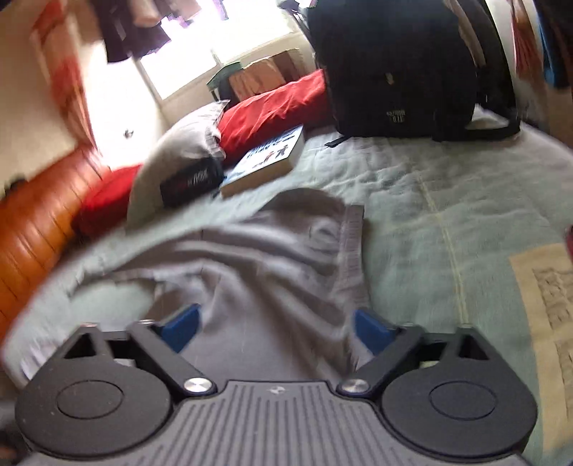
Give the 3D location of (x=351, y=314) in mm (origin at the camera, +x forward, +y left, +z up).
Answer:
(191, -55, -51)

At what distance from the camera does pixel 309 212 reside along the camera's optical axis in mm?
312

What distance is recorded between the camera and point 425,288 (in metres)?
0.186

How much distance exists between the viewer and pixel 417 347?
71mm

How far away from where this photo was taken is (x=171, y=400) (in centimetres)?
5.0

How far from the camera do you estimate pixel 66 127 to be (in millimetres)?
1287

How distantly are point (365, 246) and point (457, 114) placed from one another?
1.146 feet

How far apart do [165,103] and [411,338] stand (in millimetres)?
2997

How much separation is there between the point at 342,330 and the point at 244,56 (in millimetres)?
2520

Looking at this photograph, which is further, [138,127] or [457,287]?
[138,127]

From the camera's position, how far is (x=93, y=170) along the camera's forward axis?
1459 mm

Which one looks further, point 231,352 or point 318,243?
point 318,243

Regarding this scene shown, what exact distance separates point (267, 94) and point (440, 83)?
2.457ft

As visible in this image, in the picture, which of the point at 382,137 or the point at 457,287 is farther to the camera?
the point at 382,137

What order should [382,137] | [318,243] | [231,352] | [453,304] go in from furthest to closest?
[382,137] → [318,243] → [231,352] → [453,304]

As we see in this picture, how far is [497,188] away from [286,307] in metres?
0.272

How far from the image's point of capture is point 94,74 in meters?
1.344

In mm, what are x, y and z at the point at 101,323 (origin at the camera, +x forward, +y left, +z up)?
(366, 299, -131)

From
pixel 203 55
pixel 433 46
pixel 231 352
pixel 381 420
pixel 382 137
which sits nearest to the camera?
pixel 381 420

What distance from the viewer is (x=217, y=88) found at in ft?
5.649

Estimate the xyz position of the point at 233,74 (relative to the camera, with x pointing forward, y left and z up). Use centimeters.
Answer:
(157.1, 31.7, 121.4)

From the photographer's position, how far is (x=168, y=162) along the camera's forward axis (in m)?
0.746

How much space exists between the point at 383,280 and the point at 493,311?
9.8 centimetres
